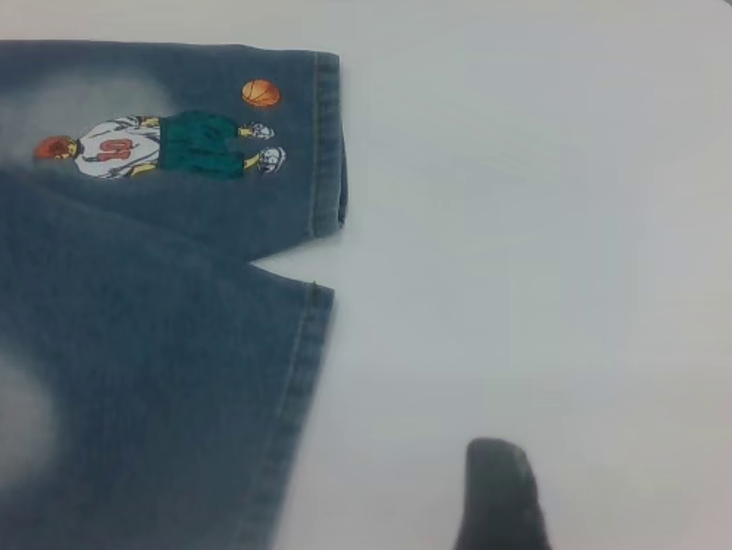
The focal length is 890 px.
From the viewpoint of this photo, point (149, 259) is 55.7 cm away.
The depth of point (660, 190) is 60.0 cm.
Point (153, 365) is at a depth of 51.1 cm.
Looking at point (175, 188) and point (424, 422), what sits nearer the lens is point (424, 422).
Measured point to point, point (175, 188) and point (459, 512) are 28.5 cm apart.
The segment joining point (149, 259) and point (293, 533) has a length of 19.8 cm.
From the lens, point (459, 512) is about 46.2 cm away.
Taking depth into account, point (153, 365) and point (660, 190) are 34.7 cm apart.
